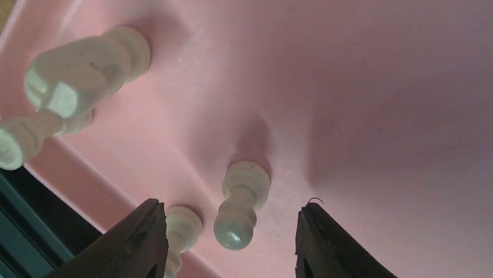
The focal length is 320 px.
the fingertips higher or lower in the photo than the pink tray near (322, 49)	Lower
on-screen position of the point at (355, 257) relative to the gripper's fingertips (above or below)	Below
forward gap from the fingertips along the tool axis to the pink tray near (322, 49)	15 millimeters
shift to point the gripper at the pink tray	Right: 24 millimeters / up: 47 millimeters
